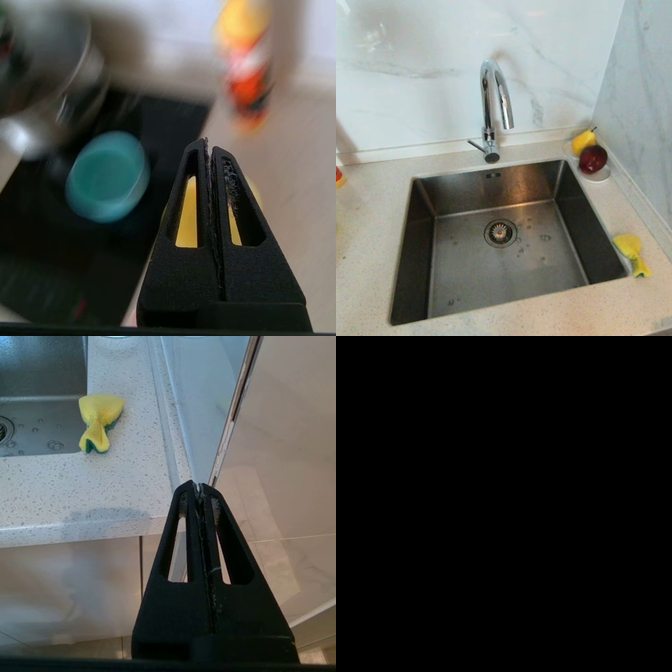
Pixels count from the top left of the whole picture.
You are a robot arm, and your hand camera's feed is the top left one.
What would you say the width of the blue bowl near <108, 176> is?
~11.9 cm.
